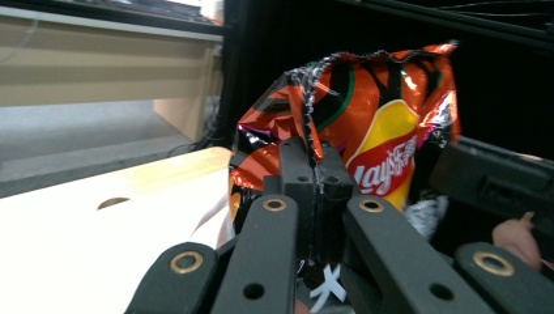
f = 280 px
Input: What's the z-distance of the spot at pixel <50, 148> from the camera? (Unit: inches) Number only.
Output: 60.3
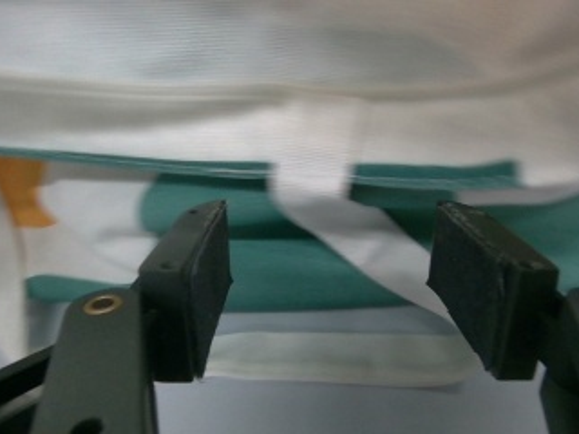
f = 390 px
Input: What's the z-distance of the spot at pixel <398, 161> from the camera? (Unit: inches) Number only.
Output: 5.5
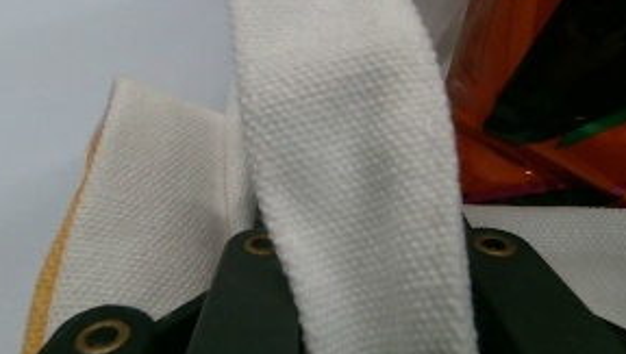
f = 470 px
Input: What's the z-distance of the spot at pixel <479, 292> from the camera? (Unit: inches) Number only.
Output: 2.8
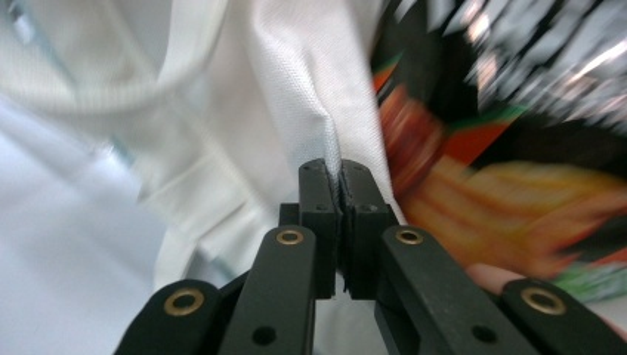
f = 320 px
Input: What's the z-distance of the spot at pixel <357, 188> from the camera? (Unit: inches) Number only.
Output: 3.5
